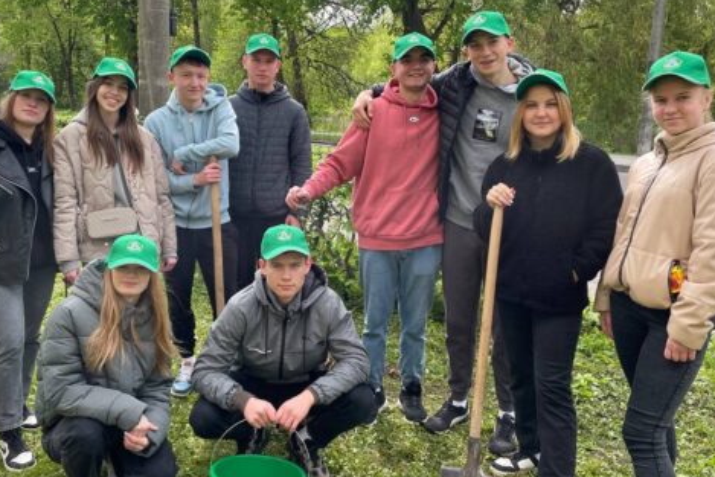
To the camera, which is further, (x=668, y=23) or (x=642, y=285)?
(x=668, y=23)

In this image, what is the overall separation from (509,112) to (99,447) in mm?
2402

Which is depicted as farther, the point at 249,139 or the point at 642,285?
the point at 249,139

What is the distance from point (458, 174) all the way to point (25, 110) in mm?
2121

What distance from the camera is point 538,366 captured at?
3.06m

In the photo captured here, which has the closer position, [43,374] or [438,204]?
[43,374]

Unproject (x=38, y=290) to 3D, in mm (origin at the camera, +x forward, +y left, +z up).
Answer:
(3387, 1601, -260)

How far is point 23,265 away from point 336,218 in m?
3.07

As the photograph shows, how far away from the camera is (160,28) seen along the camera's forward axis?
5.67 m

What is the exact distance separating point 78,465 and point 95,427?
175 millimetres

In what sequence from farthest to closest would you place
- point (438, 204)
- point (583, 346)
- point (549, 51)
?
1. point (549, 51)
2. point (583, 346)
3. point (438, 204)

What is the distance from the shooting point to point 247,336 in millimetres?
3159

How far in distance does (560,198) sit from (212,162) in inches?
74.0

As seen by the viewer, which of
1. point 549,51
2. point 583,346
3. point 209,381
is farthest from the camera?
point 549,51

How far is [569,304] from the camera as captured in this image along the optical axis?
2963 mm

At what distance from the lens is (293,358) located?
3210mm

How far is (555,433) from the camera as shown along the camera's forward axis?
3.07 meters

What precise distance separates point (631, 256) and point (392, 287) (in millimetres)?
1438

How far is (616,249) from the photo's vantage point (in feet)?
8.94

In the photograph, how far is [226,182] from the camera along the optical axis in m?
4.02

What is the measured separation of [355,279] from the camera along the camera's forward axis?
19.7ft

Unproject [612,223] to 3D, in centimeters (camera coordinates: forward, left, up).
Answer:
(285, -104, 6)

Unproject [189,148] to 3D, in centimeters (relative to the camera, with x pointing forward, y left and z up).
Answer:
(373, 92, 49)
